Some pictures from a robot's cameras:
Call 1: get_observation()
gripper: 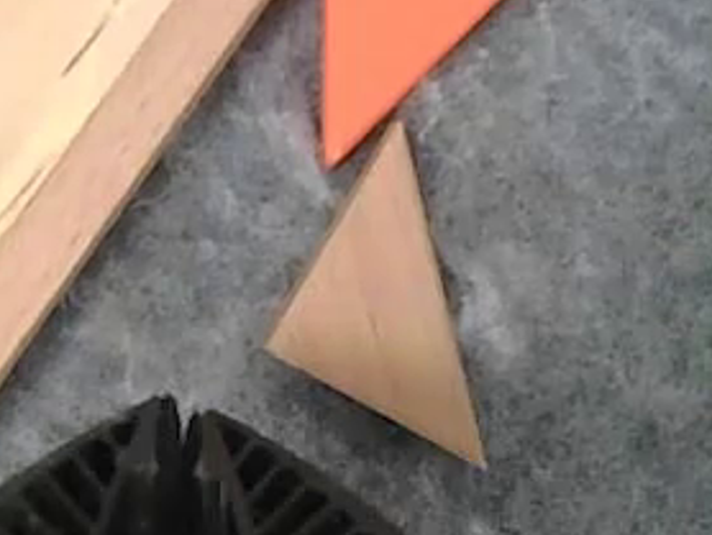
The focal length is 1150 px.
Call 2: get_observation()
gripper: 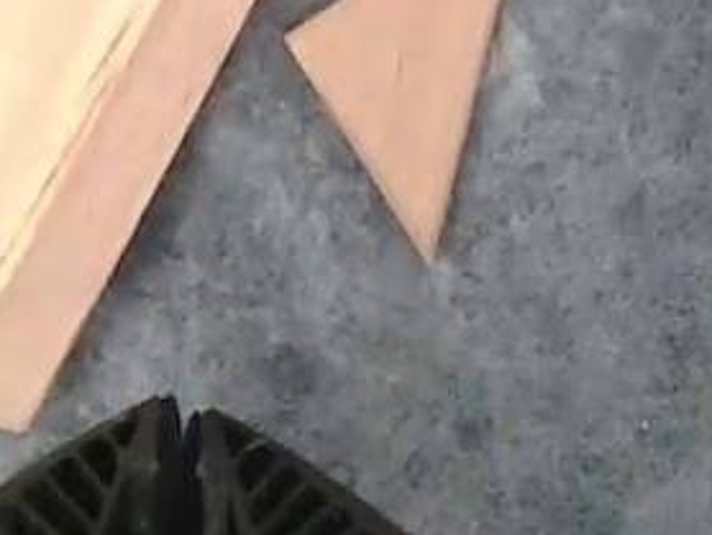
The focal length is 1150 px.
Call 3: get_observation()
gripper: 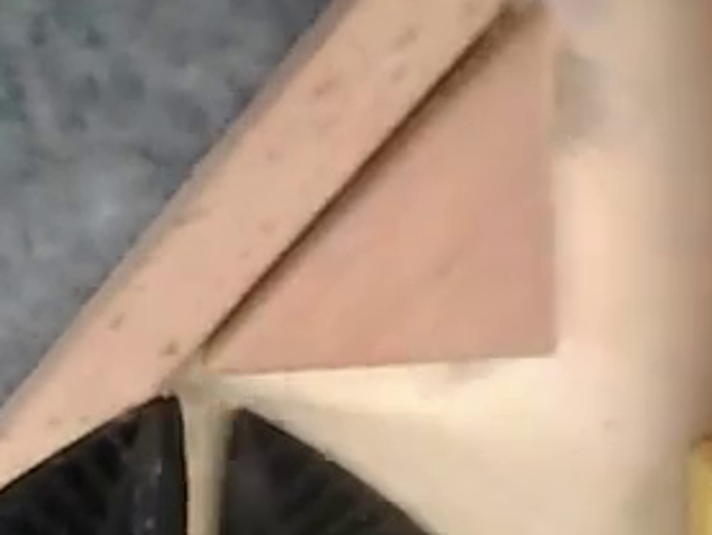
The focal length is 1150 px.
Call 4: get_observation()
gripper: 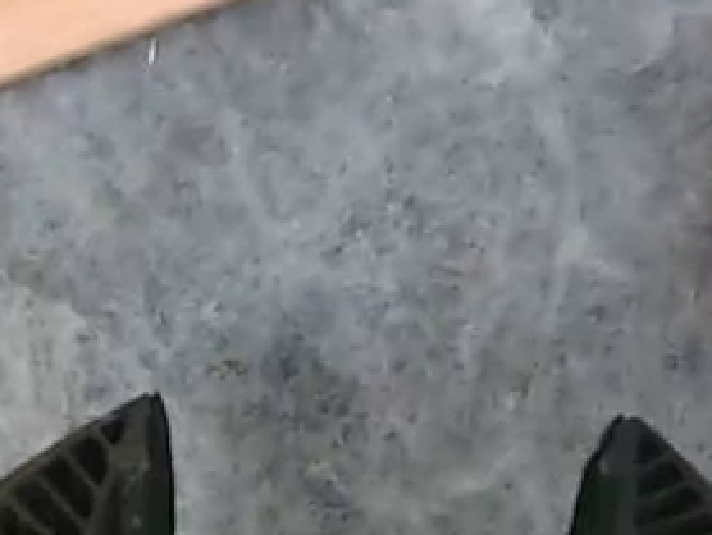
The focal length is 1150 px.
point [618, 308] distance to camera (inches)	6.4
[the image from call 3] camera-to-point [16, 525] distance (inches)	4.0
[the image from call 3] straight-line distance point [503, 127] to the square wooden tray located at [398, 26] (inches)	0.5
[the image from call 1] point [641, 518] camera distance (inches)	6.6
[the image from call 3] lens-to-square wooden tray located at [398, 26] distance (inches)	3.9
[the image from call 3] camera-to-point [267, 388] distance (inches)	4.8
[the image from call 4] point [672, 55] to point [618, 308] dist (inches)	1.4
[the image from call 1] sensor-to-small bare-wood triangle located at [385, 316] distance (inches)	6.0
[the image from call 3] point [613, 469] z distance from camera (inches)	5.1
